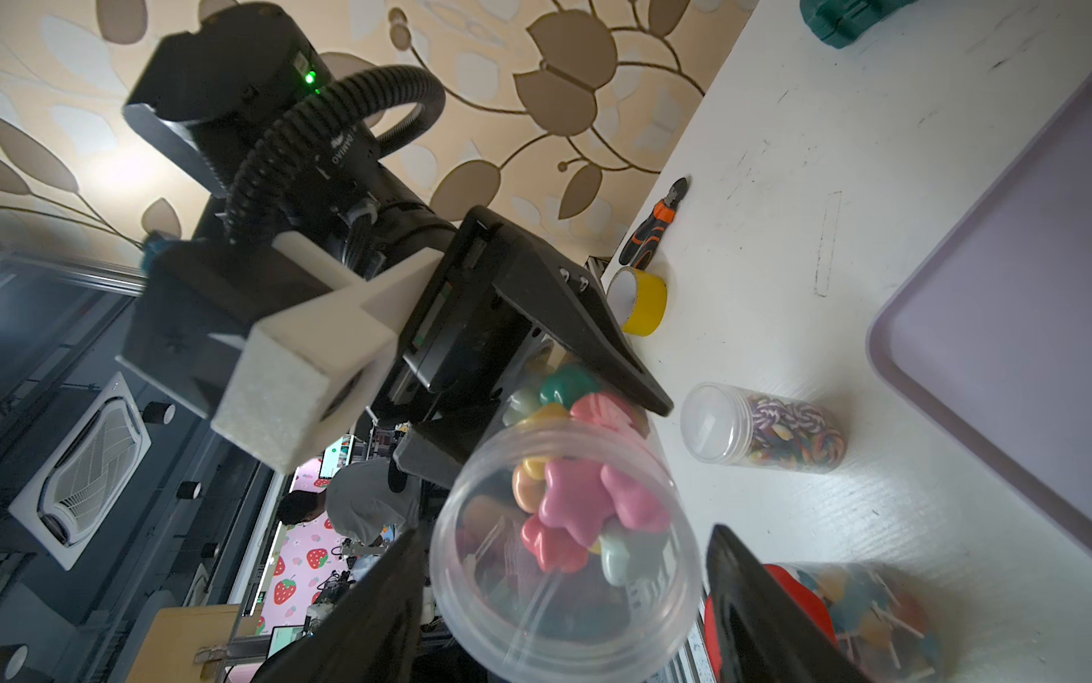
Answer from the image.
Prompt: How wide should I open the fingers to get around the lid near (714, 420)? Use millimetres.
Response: 50

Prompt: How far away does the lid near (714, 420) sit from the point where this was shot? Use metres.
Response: 0.267

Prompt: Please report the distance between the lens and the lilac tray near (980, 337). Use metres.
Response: 0.235

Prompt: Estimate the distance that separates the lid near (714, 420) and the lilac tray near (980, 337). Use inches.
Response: 6.4

